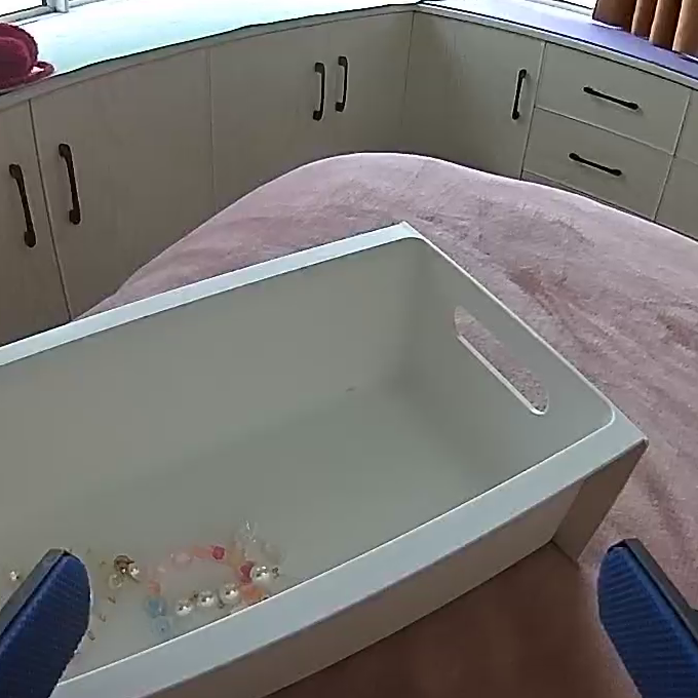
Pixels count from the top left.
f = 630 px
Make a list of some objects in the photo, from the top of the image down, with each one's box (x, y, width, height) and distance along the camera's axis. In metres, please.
1. white cabinet: [401, 13, 143, 165]; 1.456 m
2. white cabinet: [209, 13, 202, 193]; 1.179 m
3. white cabinet: [32, 51, 183, 264]; 0.923 m
4. beaded bracelet: [100, 524, 181, 117]; 0.291 m

